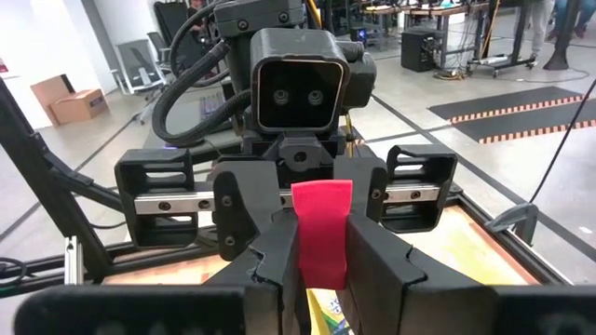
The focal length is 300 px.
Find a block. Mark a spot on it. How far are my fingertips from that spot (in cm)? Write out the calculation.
Where the fingertips would meet: at (324, 221), depth ~ 10.9 cm
Block: at (320, 232), depth ~ 10.0 cm
Forward = object depth - fingertip depth = 10.0 - 10.9 = -0.9 cm
Right of the fingertips ~ -0.2 cm
Down from the fingertips ~ 0.2 cm
Distance = sqrt(forward**2 + right**2 + down**2) = sqrt((-0.9)**2 + (-0.2)**2 + 0.2**2) = 0.9 cm
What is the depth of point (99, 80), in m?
5.565
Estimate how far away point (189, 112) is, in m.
1.230
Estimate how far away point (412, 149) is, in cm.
17.6
